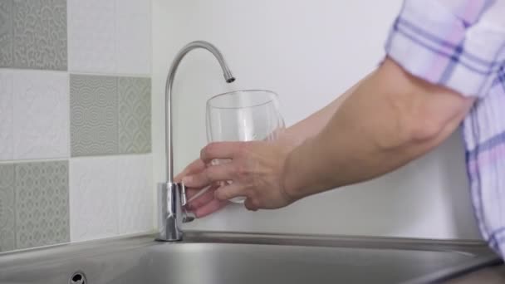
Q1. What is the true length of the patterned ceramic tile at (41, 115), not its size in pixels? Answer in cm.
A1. approximately 10.9cm

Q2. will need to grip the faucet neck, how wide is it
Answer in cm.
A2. approximately 8.2cm

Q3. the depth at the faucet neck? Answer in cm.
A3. approximately 112.5cm

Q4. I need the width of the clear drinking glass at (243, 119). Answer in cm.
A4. approximately 9.1cm

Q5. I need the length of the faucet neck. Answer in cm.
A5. approximately 18.2cm

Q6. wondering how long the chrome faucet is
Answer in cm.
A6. approximately 25.6cm

